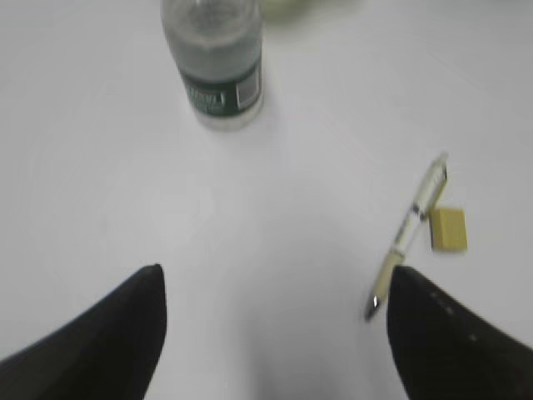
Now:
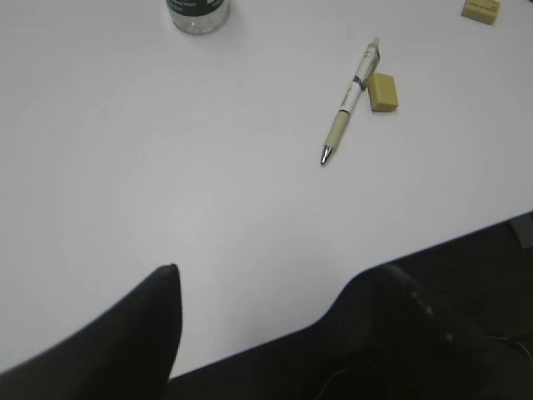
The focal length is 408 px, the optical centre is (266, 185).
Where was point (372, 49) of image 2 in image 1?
[439, 170]
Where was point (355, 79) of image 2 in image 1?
[413, 208]
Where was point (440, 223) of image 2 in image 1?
out of view
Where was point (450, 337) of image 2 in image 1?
on the gripper
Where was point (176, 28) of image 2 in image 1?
[197, 119]
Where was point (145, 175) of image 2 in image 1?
hidden
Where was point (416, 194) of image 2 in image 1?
hidden
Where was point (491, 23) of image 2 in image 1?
out of view
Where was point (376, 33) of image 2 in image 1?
[441, 140]
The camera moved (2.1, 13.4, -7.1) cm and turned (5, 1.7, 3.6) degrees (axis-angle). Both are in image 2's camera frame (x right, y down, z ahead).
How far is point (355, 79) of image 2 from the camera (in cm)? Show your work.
In image 1: (413, 208)
Lens distortion: small
Without the rotation = (413, 208) rotated by (-5, -1.7, -3.6) degrees = (403, 235)
Disparity in y = 235 - 79 = 156 px
Pixels from centre = 235 - 185 = 50 px
Depth = (focal length * move down - pixels from centre * move ahead) / disparity = (408 * 13.4 - 50 * (-7.1)) / 156 = (5467.2 - (-355)) / 156 = 5822.2 / 156 = 37.3 cm
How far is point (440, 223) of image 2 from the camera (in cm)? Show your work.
In image 1: out of view, so can't triangulate
Depth ≈ 33.4 cm
